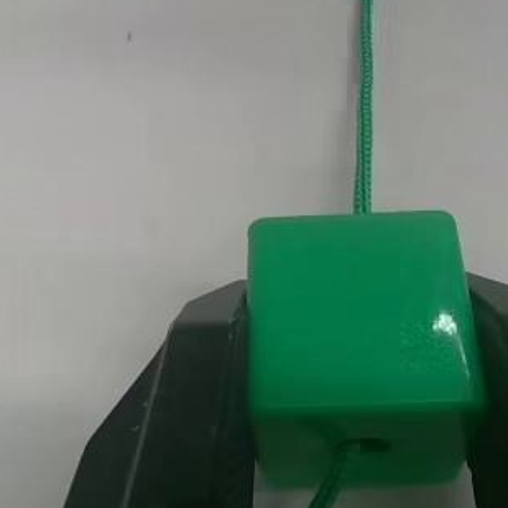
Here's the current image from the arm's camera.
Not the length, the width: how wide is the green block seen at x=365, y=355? 26 mm.
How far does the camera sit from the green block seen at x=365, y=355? 75 mm.
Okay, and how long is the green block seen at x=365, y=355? 37 mm.
